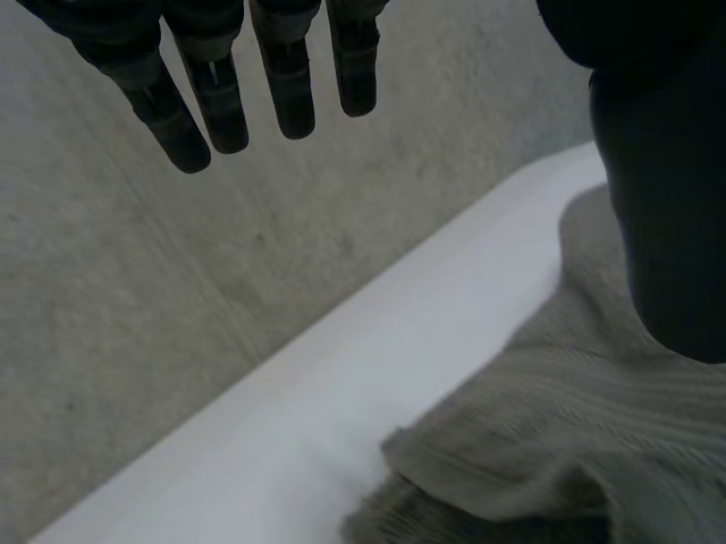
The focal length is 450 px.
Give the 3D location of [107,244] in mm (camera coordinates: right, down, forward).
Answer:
(-318, -39, 547)

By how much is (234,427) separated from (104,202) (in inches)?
12.74

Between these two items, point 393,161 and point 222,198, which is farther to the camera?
point 393,161

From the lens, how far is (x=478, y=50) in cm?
86.9

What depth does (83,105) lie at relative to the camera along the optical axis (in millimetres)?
543

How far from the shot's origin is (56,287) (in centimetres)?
51.9

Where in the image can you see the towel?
(567, 442)

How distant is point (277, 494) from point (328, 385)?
13.2cm

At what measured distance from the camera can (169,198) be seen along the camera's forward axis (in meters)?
0.58

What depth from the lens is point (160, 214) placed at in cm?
57.9

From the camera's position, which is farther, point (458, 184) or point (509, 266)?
point (458, 184)

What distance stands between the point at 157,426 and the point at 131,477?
0.07 m

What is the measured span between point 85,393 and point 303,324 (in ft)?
0.94

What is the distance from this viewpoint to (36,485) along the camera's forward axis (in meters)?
0.50

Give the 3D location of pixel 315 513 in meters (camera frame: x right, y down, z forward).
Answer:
(-0.029, 0.142, 0.263)

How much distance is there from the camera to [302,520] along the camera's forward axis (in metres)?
0.27

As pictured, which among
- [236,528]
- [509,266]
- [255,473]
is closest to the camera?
[236,528]

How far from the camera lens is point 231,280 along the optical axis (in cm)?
61.7
